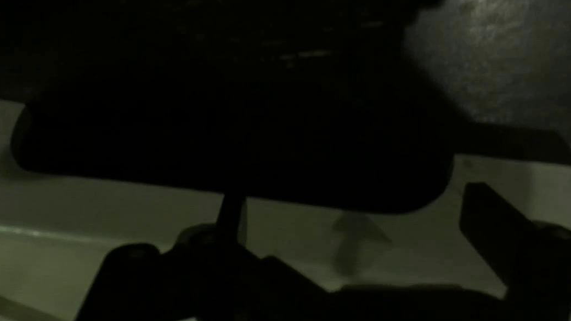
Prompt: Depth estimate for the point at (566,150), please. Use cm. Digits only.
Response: 23.0

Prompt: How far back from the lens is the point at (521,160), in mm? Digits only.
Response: 238

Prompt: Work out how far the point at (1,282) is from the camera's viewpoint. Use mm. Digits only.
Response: 215

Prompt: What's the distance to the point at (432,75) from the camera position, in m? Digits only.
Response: 0.207

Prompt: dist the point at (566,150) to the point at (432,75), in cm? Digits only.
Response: 9.4

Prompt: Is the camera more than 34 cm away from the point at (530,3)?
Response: No.

